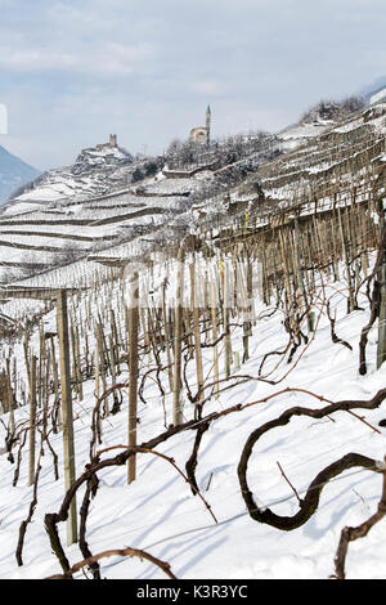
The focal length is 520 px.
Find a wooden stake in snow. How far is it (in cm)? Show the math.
Position in the image: (67, 411)
Edge pixels: (62, 290), (72, 542)
Span in pixels = sqrt((72 - 62)^2 + (542 - 290)^2) = 252 px
Real span: about 180.0 cm
Distance from the camera = focal length * real span / span in pixels = 520 * 180.0 / 252 = 371.4 cm
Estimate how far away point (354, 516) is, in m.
3.474
